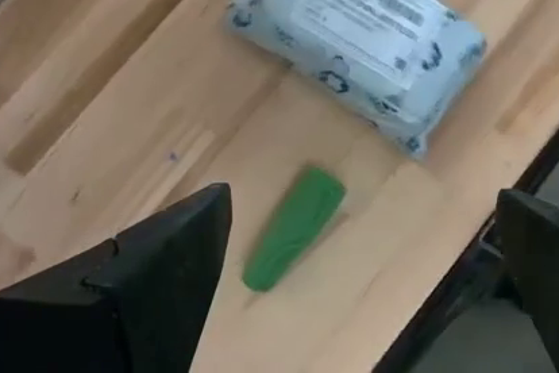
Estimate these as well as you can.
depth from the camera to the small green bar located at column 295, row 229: 33 cm
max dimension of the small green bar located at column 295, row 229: 10 cm
